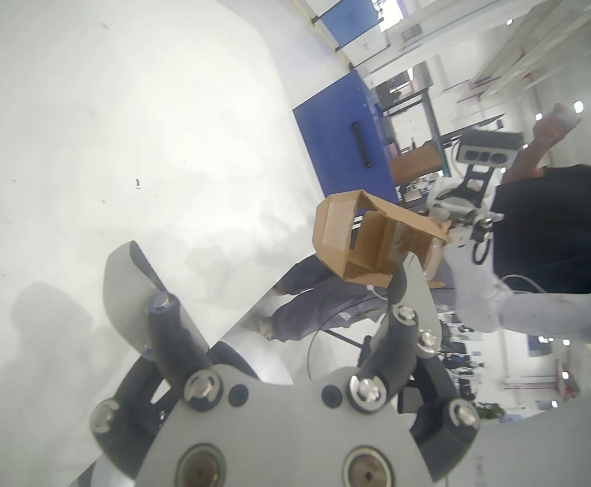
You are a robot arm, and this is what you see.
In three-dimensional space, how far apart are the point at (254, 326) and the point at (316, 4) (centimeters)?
Around 468.3 centimeters
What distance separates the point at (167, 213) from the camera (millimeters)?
Around 264 millimeters
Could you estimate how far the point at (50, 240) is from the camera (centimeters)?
Around 17.2 centimeters
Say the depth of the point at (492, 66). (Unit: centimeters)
Around 474.3 centimeters
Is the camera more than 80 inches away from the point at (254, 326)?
No
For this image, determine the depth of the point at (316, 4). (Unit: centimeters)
Around 319.2 centimeters
